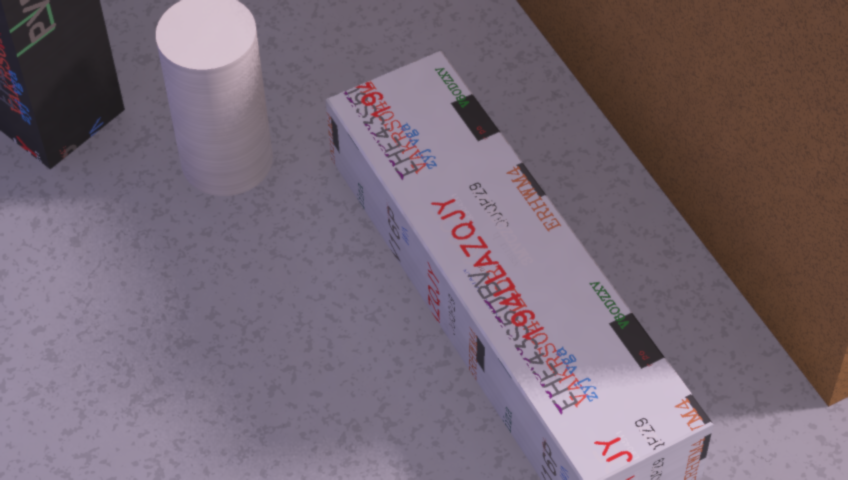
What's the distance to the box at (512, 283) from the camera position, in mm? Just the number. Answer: 622
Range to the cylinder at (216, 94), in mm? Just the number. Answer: 643
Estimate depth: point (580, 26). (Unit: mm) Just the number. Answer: 695
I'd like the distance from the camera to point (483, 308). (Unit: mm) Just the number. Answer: 616
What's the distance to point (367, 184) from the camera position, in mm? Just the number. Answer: 665
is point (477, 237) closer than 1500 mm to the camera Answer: yes
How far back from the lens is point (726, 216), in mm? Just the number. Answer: 646
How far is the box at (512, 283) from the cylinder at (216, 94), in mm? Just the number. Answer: 121
